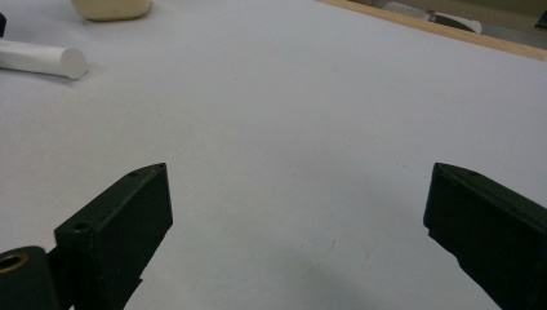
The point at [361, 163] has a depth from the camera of 19 cm.
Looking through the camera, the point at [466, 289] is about 14 cm away.
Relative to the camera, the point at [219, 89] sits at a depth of 24 cm.
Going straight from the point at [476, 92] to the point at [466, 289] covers 19 cm.
